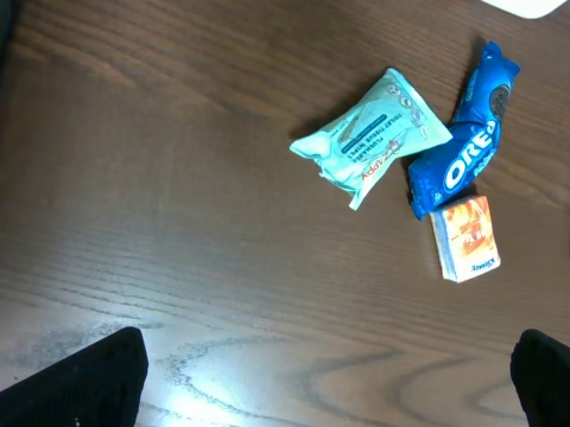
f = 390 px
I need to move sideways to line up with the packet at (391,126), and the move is 5.3 centimetres right.
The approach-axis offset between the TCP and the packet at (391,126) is 24.8 centimetres.
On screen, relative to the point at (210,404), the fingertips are higher.
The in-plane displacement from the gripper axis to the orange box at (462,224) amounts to 12.7 centimetres right and 9.6 centimetres down.
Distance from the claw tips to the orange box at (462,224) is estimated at 29.6 centimetres.
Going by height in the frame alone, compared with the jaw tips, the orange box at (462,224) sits higher.
